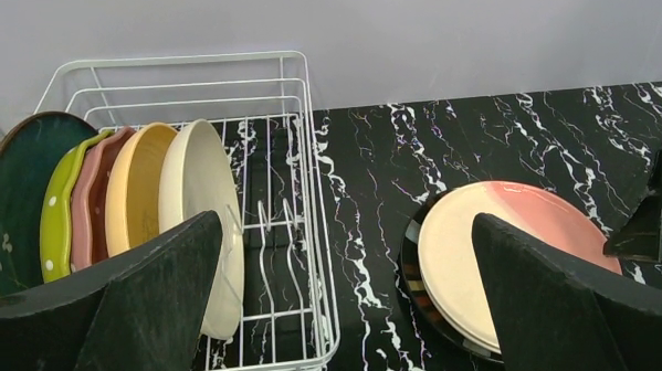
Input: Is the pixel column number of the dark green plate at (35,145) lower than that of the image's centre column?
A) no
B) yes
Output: B
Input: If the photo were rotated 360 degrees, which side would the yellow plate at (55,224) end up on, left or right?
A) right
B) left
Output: B
